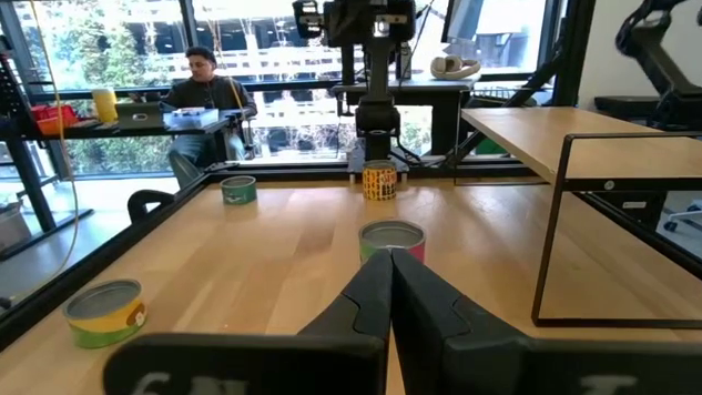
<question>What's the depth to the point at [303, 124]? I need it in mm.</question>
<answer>3254 mm</answer>
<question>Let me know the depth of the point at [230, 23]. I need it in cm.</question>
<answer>302.4 cm</answer>
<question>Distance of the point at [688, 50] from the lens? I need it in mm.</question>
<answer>2383 mm</answer>
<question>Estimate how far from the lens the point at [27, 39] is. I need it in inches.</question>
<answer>102.5 in</answer>
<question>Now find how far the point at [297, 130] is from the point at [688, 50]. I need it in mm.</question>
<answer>2907 mm</answer>
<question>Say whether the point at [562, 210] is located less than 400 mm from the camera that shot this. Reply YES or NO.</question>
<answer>NO</answer>
